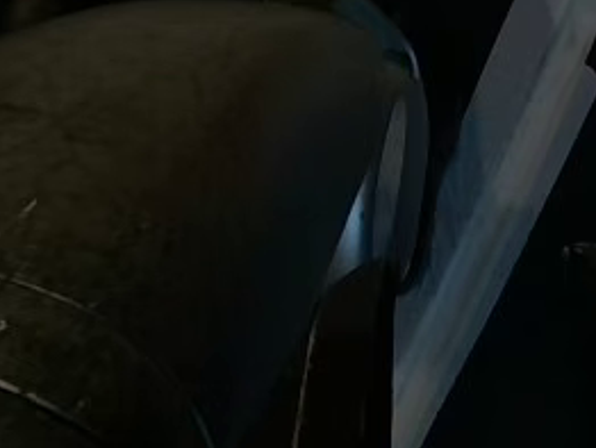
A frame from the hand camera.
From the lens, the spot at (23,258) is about 0.102 meters away.
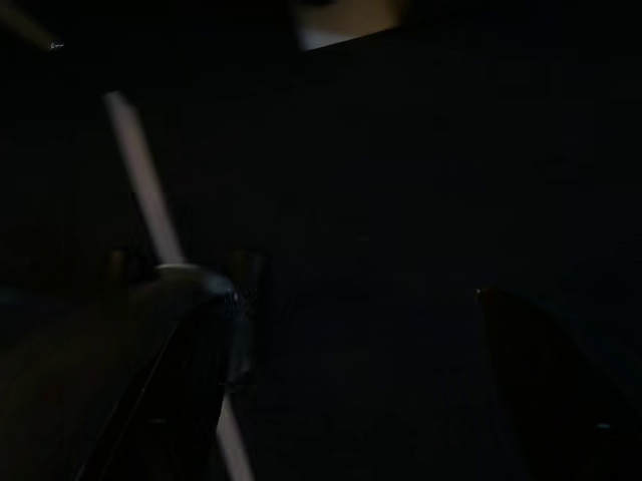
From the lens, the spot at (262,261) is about 0.610 meters away.
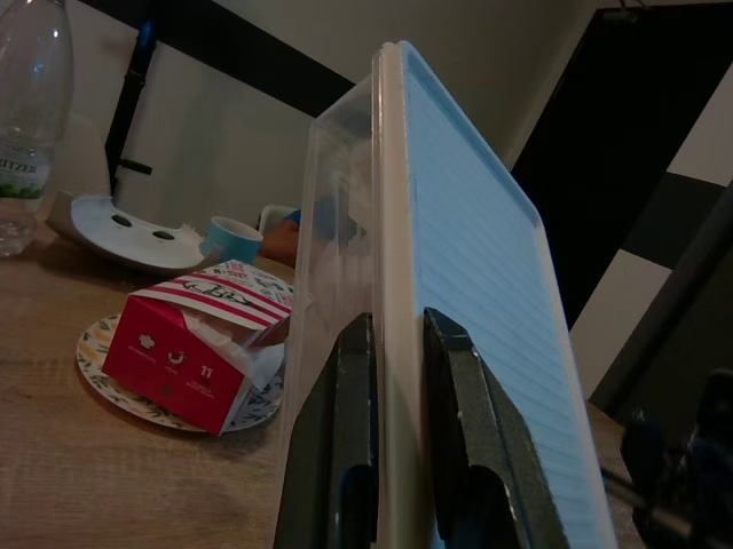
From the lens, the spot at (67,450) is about 0.316 meters away.
